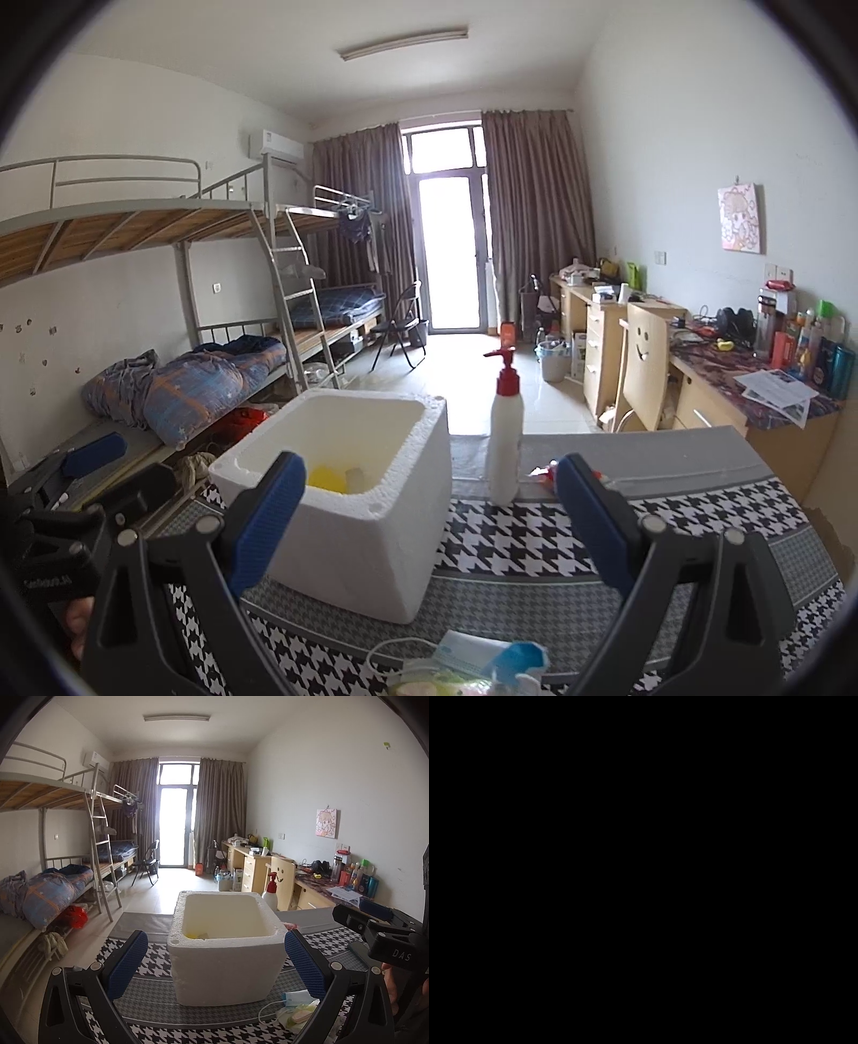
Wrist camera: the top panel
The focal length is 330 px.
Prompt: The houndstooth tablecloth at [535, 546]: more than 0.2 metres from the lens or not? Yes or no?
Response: Yes

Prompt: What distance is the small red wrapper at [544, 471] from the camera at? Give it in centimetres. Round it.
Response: 41 centimetres

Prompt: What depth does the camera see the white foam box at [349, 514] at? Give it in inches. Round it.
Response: 7 inches

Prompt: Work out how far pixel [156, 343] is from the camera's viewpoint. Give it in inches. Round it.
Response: 70 inches

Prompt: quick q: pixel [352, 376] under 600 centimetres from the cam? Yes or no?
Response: Yes

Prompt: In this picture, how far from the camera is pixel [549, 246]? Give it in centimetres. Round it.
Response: 336 centimetres

